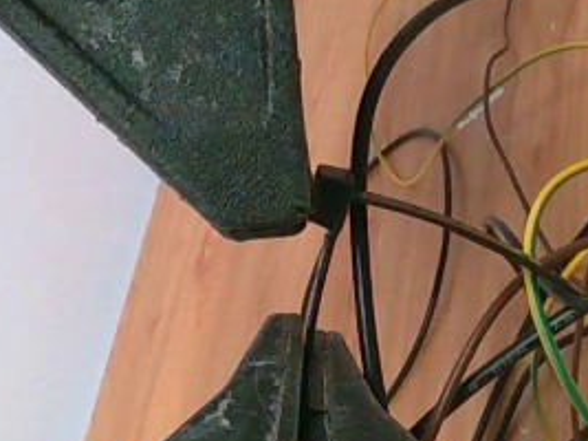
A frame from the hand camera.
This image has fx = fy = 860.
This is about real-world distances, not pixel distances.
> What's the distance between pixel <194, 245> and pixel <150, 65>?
around 46.8 centimetres
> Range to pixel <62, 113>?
around 71.6 centimetres
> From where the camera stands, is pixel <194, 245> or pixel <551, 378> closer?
pixel <551, 378>
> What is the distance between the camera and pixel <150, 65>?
around 10.4 centimetres
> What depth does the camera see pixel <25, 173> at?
around 68.4 centimetres
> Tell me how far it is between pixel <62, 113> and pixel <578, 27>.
around 51.2 centimetres
